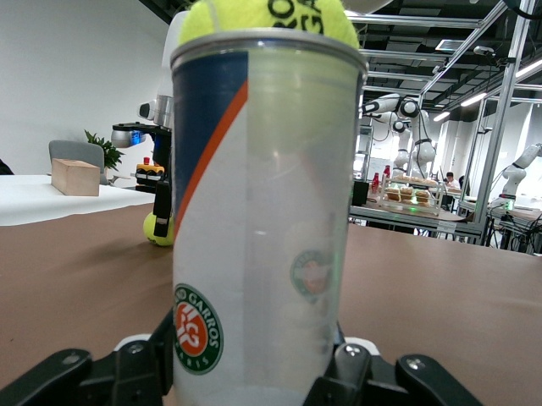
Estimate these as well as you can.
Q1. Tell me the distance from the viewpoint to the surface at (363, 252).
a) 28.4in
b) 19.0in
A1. a) 28.4in

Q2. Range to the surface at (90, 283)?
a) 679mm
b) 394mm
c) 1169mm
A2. b) 394mm

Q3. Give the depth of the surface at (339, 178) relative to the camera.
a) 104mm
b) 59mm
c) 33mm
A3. a) 104mm

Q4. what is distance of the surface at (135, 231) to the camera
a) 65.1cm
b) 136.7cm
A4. a) 65.1cm

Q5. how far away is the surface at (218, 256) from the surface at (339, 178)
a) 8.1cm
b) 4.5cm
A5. b) 4.5cm

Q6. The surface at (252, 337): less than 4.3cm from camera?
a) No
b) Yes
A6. a) No

